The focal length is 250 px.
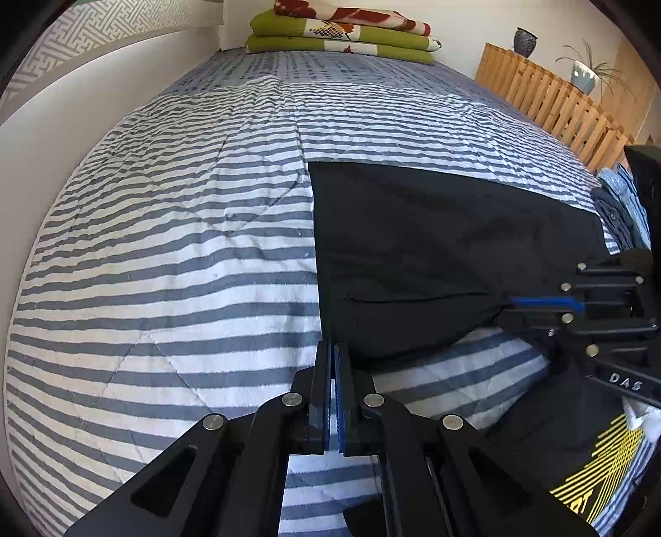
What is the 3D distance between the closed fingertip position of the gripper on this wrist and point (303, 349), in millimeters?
32

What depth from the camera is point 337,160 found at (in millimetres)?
264

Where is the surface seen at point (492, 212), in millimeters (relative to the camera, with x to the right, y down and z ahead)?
(179, -75, 230)

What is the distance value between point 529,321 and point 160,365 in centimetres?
28.8

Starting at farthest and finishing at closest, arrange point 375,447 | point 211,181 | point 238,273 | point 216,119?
point 216,119, point 211,181, point 238,273, point 375,447

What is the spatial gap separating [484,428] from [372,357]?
10.1 centimetres

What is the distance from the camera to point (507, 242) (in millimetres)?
210

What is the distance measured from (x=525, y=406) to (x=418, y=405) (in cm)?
9.3

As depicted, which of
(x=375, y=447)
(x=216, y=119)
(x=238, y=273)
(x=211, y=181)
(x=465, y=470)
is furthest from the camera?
(x=216, y=119)

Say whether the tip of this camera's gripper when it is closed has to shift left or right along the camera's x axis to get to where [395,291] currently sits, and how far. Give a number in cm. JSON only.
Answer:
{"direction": "right", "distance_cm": 4.5}

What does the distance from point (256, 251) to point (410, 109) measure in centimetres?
42.7

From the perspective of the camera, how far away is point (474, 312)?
0.17m

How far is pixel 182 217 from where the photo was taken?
0.664 feet

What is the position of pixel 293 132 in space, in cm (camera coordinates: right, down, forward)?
(-5.0, -19.6, 29.1)

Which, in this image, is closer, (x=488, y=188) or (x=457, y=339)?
(x=457, y=339)

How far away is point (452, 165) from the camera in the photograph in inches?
11.28

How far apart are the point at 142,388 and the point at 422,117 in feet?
1.78

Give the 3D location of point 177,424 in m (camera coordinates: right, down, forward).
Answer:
(-0.100, 0.094, 0.119)

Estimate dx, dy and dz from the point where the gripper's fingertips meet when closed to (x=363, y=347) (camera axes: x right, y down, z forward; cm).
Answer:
(2.0, 0.7, 1.9)

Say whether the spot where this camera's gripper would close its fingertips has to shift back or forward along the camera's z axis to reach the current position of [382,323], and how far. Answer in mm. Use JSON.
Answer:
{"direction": "forward", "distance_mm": 28}

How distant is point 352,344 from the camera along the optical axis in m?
0.15

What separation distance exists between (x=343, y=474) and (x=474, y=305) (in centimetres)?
14.9

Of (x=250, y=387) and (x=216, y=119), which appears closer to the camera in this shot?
(x=250, y=387)

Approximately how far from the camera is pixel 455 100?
483 millimetres

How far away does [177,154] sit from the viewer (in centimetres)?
26.3

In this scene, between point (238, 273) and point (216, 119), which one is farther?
point (216, 119)

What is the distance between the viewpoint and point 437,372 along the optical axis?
0.15 metres
